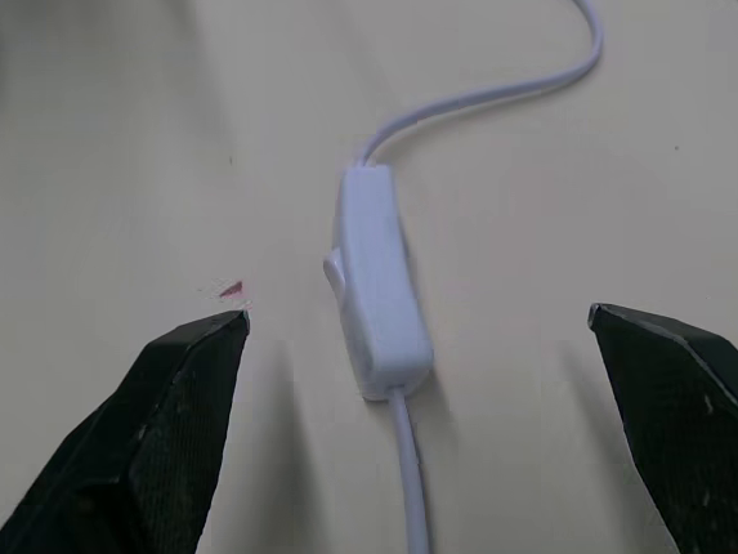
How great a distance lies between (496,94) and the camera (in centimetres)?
18.9

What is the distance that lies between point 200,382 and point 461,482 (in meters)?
0.074

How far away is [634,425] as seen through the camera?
0.086m

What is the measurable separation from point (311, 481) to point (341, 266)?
0.053 metres

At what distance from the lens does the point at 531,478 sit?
0.121m

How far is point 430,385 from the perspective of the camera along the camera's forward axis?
0.134 meters

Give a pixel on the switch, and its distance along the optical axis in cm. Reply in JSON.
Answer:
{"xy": [376, 286], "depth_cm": 12.3}

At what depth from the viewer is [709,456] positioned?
0.220 feet

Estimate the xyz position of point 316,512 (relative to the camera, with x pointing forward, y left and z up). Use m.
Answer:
(0.118, 0.012, -0.055)

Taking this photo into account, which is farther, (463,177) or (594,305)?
(463,177)

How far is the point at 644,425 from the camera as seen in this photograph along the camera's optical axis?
0.269 ft

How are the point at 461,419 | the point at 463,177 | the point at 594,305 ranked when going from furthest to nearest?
the point at 463,177, the point at 461,419, the point at 594,305

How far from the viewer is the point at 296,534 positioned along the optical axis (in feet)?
0.379

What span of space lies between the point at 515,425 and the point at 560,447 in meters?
0.012

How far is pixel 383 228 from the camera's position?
0.132m

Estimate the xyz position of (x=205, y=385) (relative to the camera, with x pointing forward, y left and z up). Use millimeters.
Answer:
(79, 25, -17)

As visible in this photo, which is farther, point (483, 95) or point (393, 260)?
point (483, 95)
